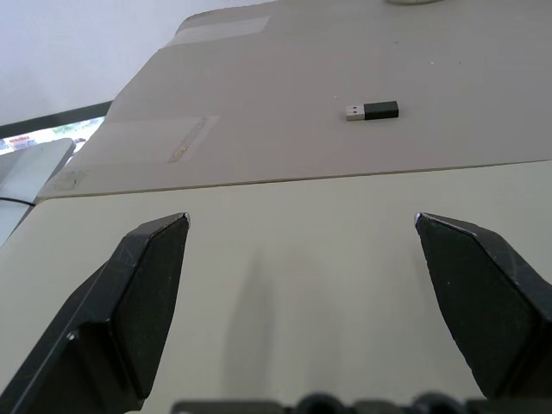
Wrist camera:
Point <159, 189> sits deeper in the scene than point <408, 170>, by 1.3 inches.
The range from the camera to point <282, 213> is 7.3 inches.
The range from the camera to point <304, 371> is 4.9 inches.
